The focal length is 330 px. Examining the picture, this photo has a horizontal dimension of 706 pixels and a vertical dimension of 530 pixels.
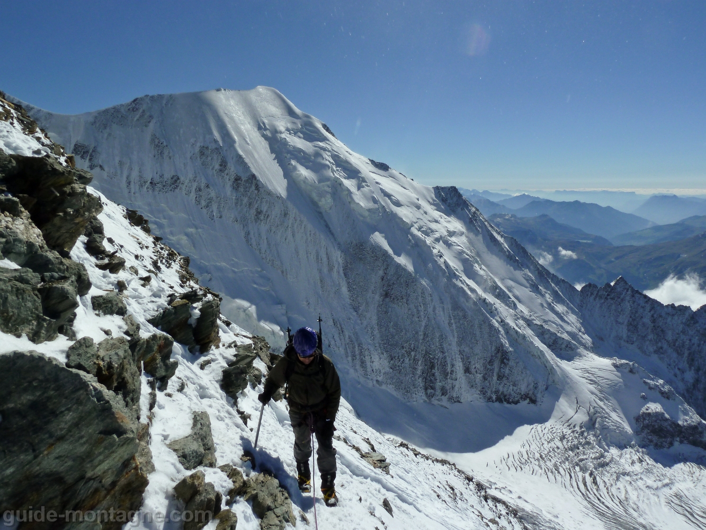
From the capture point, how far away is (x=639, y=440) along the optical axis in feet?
170

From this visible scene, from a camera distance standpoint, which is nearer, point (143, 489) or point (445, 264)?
point (143, 489)

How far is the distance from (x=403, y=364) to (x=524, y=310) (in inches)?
1250

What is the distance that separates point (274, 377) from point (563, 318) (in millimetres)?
81266

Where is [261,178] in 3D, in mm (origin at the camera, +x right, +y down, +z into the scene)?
(-15481, -14626, 56656)

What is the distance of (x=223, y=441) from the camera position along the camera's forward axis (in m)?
8.30

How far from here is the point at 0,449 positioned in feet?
14.3

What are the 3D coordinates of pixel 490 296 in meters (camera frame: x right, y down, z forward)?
(26.11, 6.00, 63.47)

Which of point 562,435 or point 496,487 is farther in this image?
point 562,435

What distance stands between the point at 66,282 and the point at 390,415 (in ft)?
146

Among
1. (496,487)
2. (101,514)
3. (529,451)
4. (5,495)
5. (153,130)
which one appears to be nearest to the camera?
(5,495)

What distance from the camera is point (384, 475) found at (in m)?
13.0

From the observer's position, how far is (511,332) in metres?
58.0

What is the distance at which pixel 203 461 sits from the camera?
23.3 ft

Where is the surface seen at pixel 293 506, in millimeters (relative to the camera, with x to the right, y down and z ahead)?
(-1384, 5592, 7711)

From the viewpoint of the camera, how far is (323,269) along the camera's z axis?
2178 inches

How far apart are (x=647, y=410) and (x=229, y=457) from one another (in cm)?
7135

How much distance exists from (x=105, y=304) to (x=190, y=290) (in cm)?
618

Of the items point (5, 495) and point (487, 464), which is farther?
point (487, 464)

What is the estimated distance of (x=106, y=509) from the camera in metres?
5.31

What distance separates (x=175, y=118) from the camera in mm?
58938

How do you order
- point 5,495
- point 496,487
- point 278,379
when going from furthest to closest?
point 496,487
point 278,379
point 5,495

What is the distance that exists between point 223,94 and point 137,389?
71.2m
